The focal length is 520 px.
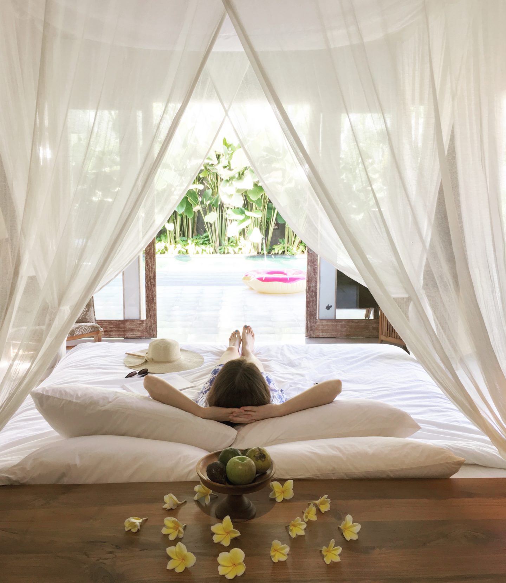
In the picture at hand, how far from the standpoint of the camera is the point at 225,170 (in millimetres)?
8969

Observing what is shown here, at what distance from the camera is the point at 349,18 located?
1.58 metres

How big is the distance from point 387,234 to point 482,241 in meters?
0.28

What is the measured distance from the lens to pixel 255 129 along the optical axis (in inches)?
104

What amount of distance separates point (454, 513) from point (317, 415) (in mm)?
636

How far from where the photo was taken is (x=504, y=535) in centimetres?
127

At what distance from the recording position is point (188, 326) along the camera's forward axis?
6.04 m

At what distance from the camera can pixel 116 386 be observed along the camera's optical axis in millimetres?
2576

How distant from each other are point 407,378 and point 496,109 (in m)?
1.52

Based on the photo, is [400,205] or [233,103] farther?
[233,103]

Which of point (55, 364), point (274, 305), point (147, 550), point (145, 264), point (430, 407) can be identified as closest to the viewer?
point (147, 550)

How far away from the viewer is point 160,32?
1671 millimetres

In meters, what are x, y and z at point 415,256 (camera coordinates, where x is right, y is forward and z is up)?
(0.51, 1.63, 0.11)

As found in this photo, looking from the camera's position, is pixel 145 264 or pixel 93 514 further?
pixel 145 264

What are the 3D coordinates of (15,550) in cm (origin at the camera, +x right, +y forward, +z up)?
(-55, 120, -60)

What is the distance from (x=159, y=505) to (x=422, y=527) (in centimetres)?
68

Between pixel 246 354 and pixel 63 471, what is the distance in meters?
1.64

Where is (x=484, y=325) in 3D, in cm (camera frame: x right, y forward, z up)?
(70, 157, -10)

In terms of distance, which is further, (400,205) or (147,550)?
(400,205)

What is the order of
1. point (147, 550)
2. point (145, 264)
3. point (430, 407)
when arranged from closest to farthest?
1. point (147, 550)
2. point (430, 407)
3. point (145, 264)

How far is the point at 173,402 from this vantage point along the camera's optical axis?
1953 mm

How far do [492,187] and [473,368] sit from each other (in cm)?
56

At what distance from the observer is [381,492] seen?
1470 mm
